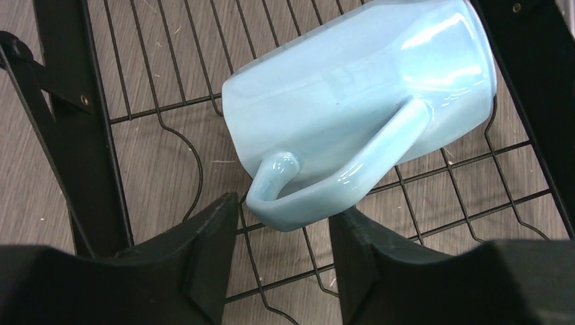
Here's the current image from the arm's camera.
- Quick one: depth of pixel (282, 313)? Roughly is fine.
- 19 centimetres
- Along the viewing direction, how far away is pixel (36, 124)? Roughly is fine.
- 11 centimetres
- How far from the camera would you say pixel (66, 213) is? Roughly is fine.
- 20 centimetres
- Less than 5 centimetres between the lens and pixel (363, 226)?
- no
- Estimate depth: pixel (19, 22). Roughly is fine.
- 22 centimetres
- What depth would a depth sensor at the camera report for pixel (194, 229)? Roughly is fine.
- 9 centimetres
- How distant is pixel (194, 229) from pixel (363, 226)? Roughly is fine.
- 6 centimetres
